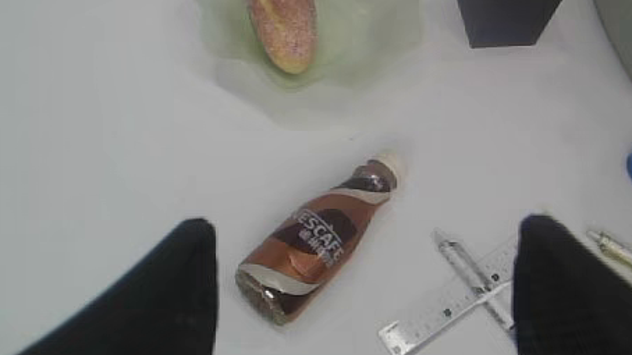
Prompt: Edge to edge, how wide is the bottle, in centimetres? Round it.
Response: 5 cm.

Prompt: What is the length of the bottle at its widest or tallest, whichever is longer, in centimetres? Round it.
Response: 16 cm.

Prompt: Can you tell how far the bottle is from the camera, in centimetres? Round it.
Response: 51 cm.

